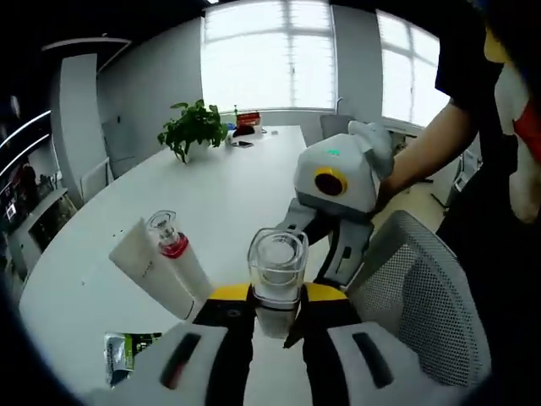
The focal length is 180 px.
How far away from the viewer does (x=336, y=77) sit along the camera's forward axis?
1771mm

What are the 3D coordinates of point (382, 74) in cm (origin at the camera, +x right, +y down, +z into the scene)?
(147.7, -174.1, 163.1)

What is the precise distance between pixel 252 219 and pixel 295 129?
4.352 feet

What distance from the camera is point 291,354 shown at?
0.181 m

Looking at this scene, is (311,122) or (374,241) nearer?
(374,241)

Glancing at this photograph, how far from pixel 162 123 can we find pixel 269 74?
5.616 ft

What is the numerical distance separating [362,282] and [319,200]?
193 millimetres

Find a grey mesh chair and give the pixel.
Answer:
[416, 304]

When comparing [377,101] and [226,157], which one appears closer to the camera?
[226,157]

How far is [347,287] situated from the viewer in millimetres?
127

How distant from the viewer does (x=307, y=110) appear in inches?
82.30

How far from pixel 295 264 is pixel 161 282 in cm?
17.7

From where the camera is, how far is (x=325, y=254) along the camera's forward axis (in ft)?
1.119

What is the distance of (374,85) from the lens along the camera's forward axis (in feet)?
5.722

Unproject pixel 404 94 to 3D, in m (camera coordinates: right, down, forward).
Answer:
(1.896, -1.573, 1.717)

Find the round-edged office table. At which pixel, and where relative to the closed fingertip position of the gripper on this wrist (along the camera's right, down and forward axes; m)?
(245, 182), offset (-0.101, -0.123, 0.512)

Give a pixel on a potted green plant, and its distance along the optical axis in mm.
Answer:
(193,128), 764 mm

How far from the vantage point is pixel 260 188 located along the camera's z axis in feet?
1.943

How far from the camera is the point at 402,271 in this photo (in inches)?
7.33

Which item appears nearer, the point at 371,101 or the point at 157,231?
the point at 157,231
